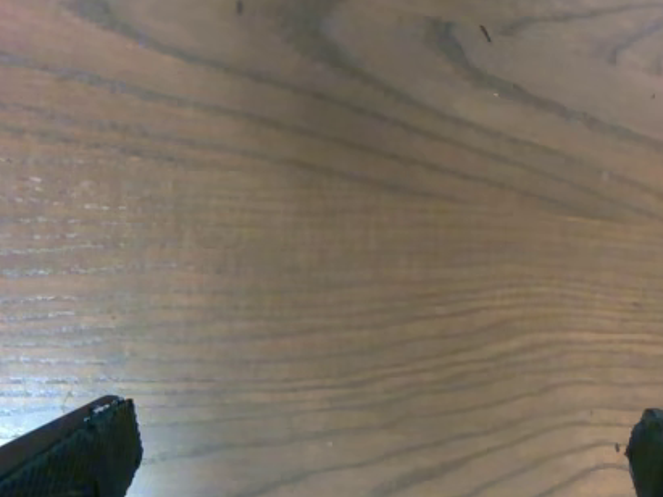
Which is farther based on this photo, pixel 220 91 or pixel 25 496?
pixel 220 91

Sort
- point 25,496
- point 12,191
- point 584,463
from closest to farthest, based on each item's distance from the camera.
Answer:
point 25,496 → point 12,191 → point 584,463

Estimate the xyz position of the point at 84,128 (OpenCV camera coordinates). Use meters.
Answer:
(-0.109, -0.053, 0.243)

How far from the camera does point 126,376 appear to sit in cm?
24.4

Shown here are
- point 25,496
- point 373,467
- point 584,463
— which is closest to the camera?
point 25,496

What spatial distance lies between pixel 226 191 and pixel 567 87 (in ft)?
0.686

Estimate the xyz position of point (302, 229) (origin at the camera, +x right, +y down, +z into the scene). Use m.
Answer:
(-0.014, -0.009, 0.265)

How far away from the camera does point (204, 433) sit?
0.251 m

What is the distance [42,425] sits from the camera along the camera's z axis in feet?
0.775

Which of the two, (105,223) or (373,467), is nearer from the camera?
(105,223)

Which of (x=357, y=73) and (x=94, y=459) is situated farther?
(x=357, y=73)

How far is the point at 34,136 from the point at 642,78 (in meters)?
0.342

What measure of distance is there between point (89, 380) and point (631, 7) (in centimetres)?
37.3

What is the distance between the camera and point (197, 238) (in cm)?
25.3

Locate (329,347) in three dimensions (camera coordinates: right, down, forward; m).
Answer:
(0.000, 0.050, 0.266)

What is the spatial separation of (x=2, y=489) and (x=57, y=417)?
188 millimetres

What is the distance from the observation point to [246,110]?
259mm

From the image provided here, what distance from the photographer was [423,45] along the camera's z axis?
11.11 inches

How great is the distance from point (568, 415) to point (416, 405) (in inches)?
3.88

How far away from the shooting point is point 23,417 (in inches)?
9.23

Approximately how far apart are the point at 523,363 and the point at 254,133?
195 millimetres

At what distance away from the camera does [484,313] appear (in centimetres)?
28.7

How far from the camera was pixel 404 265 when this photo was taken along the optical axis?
27.7 centimetres
